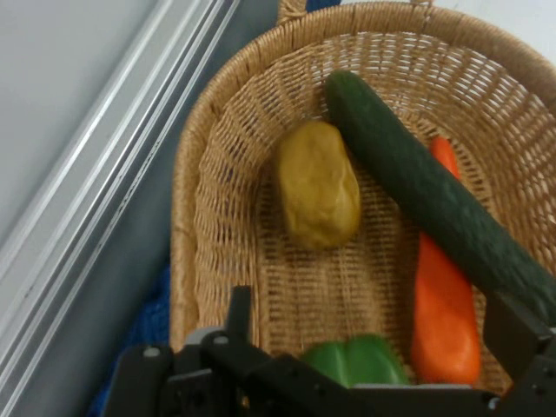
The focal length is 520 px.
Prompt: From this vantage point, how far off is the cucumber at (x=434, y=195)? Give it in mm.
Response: 338 mm

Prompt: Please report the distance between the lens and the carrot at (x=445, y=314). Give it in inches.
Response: 12.6 in

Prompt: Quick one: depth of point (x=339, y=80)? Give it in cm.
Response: 38.9 cm

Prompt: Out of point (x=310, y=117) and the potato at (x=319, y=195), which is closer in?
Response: the potato at (x=319, y=195)

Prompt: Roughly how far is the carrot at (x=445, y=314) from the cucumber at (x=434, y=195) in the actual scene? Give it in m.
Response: 0.074 m

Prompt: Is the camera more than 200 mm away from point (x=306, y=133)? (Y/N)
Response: Y

